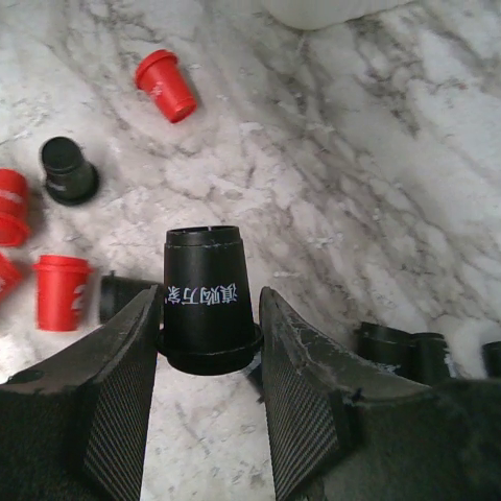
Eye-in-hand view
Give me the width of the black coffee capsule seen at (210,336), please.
The black coffee capsule seen at (210,336): about 2.6 centimetres.

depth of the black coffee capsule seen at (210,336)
12.2 centimetres or so.

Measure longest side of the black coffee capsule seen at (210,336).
Roughly 4.5 centimetres.

